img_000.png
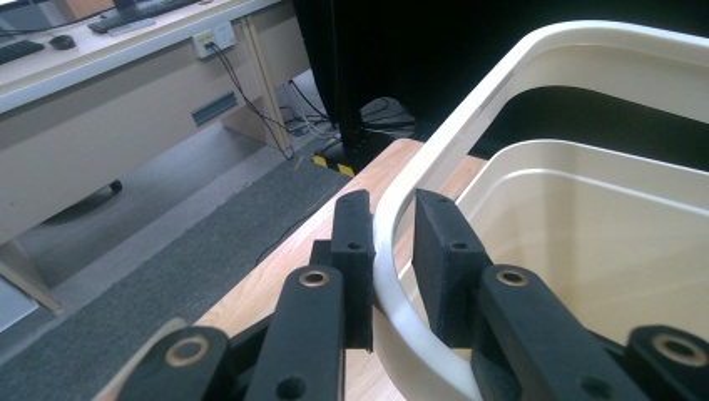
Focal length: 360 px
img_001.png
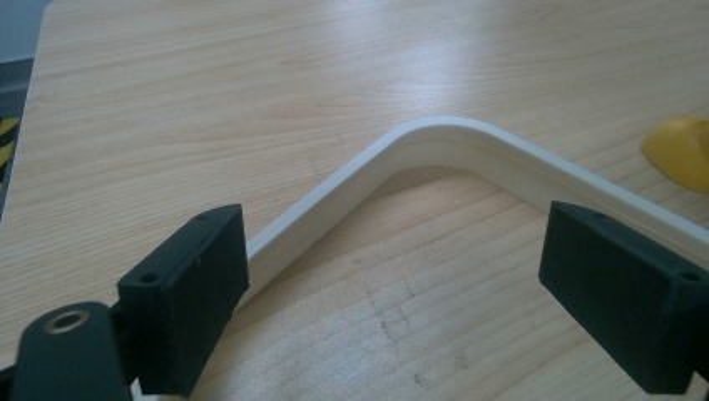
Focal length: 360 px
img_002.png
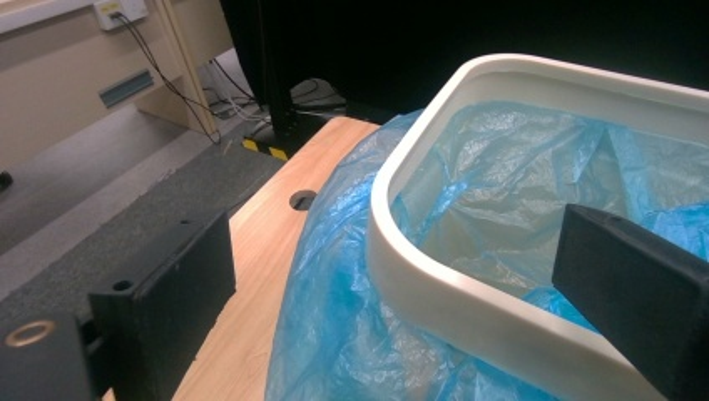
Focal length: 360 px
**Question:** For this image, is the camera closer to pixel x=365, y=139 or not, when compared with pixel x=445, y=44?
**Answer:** yes

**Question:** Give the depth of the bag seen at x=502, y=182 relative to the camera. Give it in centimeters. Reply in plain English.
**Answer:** In this image, the depth of the bag seen at x=502, y=182 is roughly 20 centimetres.

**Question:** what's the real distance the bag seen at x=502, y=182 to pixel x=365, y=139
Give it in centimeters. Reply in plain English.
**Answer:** Straight-line distance, the bag seen at x=502, y=182 to pixel x=365, y=139: 8 centimetres.

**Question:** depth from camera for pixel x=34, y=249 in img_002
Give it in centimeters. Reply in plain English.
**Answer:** The estimated depth of pixel x=34, y=249 in img_002 from the camera is 129 centimetres.

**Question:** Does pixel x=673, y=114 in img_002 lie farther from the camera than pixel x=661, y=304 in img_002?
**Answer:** yes

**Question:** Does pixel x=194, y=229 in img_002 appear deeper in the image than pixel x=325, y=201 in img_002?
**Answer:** no

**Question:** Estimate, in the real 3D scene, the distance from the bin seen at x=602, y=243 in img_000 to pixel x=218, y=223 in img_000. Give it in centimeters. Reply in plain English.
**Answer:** From the bin seen at x=602, y=243 in img_000 to pixel x=218, y=223 in img_000 it is 150 centimetres.

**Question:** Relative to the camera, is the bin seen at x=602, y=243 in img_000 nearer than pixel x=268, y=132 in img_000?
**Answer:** yes

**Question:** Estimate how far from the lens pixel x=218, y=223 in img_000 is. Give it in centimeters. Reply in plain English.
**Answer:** The z-distance from the camera to pixel x=218, y=223 in img_000 is 153 centimetres.

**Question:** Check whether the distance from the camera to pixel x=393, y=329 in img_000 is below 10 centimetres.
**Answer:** yes

